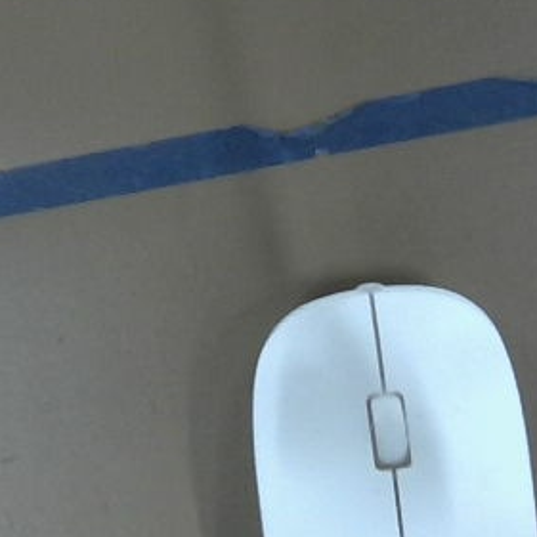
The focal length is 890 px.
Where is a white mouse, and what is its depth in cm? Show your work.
Pixel: (390, 442)
Endpoints: (262, 512), (532, 485)
Apparent span = √((532 - 262)² + (512 - 485)²) = 271 px
True span ≈ 5.6 cm
Distance = focal length × true span / apparent span = 890 × 5.6 / 271 = 18.4 cm
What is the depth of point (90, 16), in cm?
18.5
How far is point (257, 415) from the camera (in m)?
0.186
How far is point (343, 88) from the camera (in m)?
0.188
